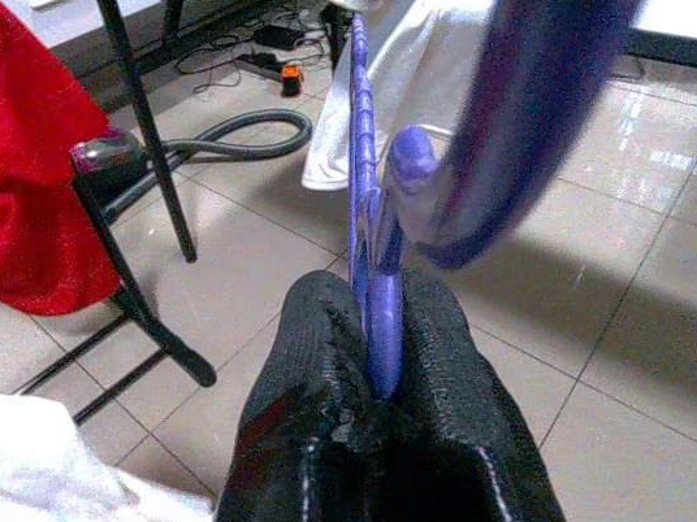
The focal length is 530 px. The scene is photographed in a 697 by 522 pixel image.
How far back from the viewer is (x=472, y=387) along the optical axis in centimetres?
6.4

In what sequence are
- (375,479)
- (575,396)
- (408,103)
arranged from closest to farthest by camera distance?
(375,479) < (408,103) < (575,396)

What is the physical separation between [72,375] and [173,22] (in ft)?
2.264

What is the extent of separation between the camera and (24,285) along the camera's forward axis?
0.771m

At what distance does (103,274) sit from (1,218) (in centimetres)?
19.4

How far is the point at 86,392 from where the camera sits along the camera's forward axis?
3.244ft

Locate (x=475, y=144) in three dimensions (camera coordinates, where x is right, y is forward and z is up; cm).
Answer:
(1.5, 6.2, 1.4)

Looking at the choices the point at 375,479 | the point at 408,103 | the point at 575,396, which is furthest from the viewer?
the point at 575,396

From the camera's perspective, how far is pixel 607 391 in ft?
3.145

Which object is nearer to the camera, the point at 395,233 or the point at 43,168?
the point at 395,233

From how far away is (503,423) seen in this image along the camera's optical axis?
0.061 m

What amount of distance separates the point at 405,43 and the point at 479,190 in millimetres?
413

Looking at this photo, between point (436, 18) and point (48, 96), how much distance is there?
467 mm

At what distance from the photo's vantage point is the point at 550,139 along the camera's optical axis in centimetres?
6.1

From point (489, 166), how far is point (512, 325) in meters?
1.054

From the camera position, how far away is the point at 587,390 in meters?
0.961

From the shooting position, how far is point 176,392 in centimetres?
99.4

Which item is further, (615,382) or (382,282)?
(615,382)

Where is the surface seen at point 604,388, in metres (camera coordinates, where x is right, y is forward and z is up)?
(0.455, 0.962, -0.228)

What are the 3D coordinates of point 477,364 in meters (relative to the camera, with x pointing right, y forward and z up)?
(0.017, 0.069, -0.013)

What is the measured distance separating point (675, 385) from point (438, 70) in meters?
0.810

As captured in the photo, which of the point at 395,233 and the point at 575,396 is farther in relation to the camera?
the point at 575,396

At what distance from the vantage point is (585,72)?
5.9 centimetres
